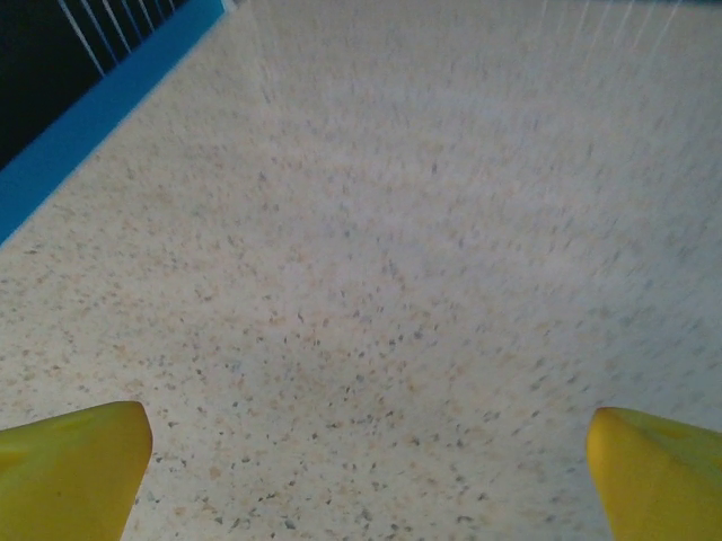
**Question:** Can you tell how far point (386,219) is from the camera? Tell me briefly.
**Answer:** 242 mm or so.

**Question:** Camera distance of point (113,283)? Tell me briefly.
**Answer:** Approximately 229 mm.

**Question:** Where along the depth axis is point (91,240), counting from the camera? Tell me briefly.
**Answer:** It's about 248 mm away.

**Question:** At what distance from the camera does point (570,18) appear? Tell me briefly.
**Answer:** It's about 356 mm away.

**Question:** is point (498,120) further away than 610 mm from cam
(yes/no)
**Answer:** No

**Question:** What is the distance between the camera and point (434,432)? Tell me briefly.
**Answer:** Roughly 175 mm.

